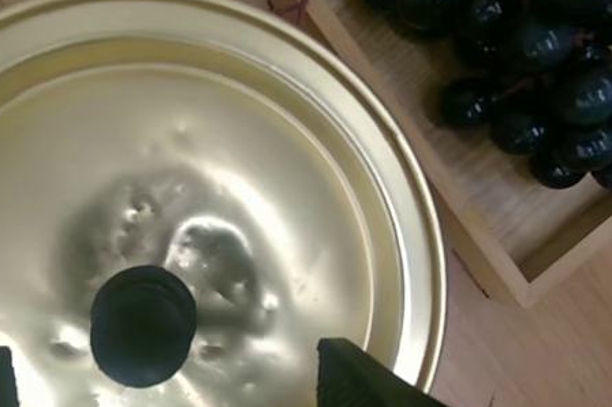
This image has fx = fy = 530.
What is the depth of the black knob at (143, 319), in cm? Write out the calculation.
Real size ≈ 3.0 cm
Opposite edges: (143, 267), (143, 387)
Apparent size = 387 − 267 = 120 px
Depth = focal length × real size / apparent size = 530 × 3.0 / 120 = 13.2 cm
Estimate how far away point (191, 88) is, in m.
0.145
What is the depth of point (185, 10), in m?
0.135
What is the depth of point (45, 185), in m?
0.141
